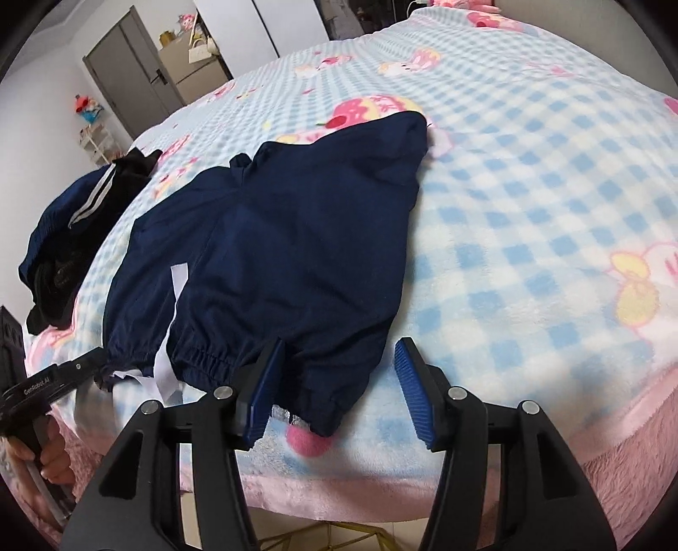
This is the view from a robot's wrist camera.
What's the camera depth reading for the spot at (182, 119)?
84 centimetres
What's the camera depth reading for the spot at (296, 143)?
29 centimetres
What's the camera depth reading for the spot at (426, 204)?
15 centimetres
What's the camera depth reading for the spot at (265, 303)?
14 centimetres
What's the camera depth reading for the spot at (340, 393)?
11 centimetres
